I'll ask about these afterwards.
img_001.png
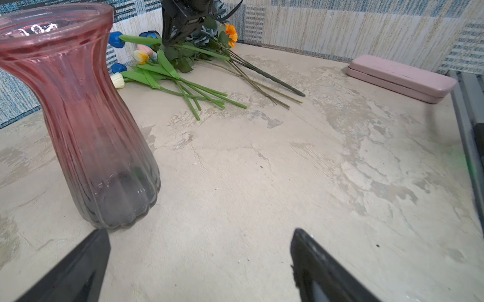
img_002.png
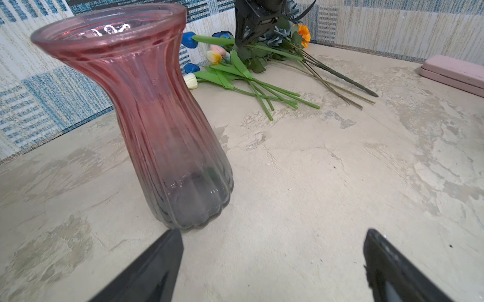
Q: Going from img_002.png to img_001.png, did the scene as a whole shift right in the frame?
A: no
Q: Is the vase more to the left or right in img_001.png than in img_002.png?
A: left
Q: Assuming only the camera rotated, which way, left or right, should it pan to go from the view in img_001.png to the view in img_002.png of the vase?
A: left
